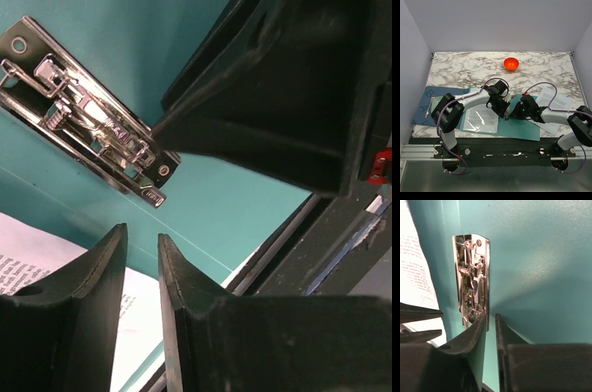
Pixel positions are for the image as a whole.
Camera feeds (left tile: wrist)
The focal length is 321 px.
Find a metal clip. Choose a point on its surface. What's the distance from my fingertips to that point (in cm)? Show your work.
Where the fingertips would meet: at (138, 240), depth: about 14.9 cm
Metal clip: at (80, 135), depth: about 14.0 cm
Ahead = object depth - fingertip depth = 14.0 - 14.9 = -0.9 cm
Right of the fingertips: about -2.5 cm
Down from the fingertips: about -4.7 cm
Straight-line distance = sqrt(ahead^2 + right^2 + down^2) = sqrt((-0.9)^2 + (-2.5)^2 + (-4.7)^2) = 5.4 cm
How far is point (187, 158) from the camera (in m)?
0.17
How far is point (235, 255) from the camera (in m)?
0.23
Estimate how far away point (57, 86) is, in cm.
12.8
